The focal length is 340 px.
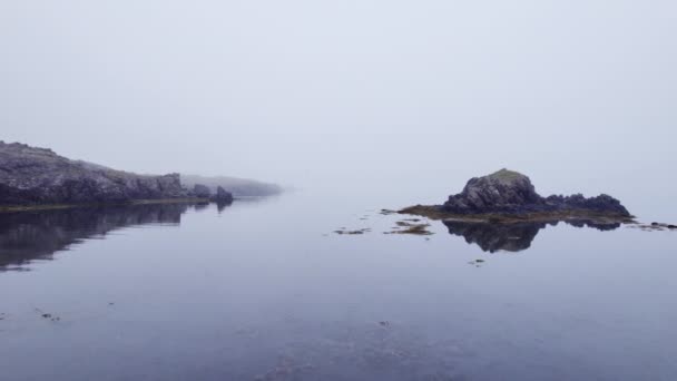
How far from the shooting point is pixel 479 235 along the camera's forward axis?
222 ft

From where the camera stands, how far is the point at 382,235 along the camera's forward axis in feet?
226

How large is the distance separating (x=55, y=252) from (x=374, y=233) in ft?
172

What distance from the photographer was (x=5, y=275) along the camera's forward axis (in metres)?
31.8

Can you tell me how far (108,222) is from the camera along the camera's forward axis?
2896 inches

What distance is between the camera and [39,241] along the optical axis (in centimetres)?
4888

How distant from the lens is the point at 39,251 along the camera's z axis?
141 ft

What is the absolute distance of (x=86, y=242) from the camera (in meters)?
50.4

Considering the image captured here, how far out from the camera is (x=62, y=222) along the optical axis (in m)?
68.6

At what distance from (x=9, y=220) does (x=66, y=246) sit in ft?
113

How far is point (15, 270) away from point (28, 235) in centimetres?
2389

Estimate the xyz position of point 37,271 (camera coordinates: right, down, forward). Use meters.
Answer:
(-30.24, 8.10, 34.00)

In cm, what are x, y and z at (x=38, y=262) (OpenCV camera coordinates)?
(-3320, 795, 3747)

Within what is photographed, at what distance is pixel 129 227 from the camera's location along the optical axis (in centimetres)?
6775

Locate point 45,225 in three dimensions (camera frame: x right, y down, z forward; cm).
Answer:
(-5412, 647, 6247)
